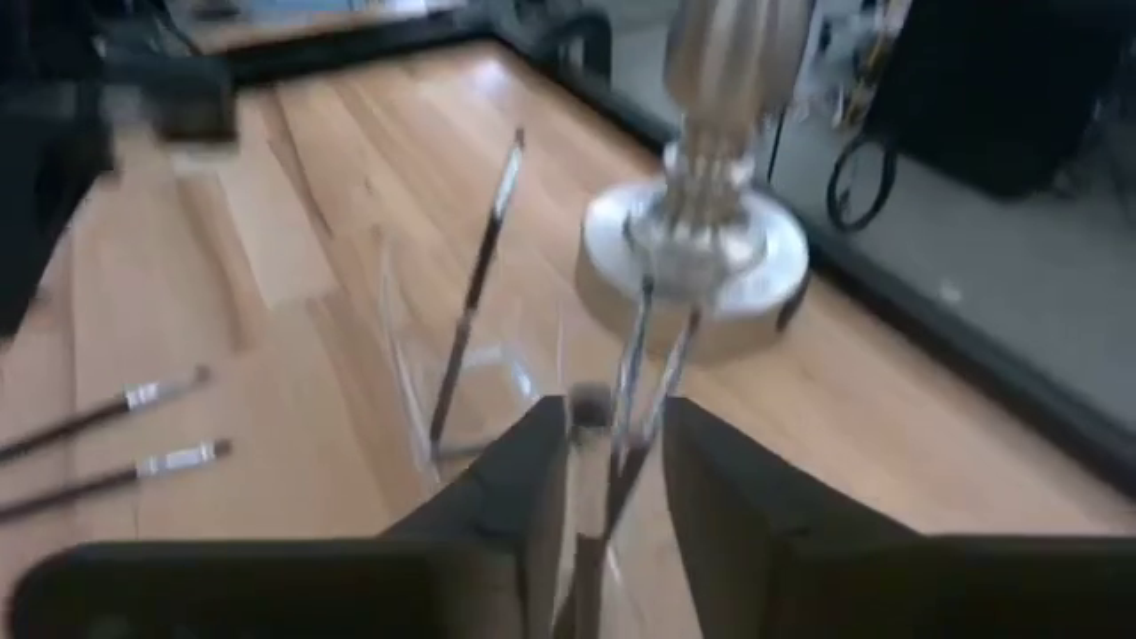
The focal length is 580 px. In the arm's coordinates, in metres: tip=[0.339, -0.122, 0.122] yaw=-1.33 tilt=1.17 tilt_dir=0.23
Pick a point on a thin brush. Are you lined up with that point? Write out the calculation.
Thin brush: pixel (590, 565)
Going straight down, the gripper lands: below the picture
Error right in the picture: about 0.001 m
Error up in the picture: about 0.033 m
Picture right, in the arm's axes = (cos(yaw), sin(yaw)) = (cos(-1.33), sin(-1.33)) = (0.238, -0.971)
Picture up, in the arm's axes = (-sin(yaw), cos(yaw)) = (0.971, 0.238)
Move = error right * picture right + error up * picture up = 0.001 * (0.238, -0.971) + 0.033 * (0.971, 0.238) = (0.032, 0.007) m
New position = tip + move = (0.339, -0.122) + (0.032, 0.007) = (0.371, -0.115) m
Distance to move = sqrt(0.032^2 + 0.007^2) = 0.033 m
Lined up (within 0.02 m)? 0.033 >= 0.02, so no
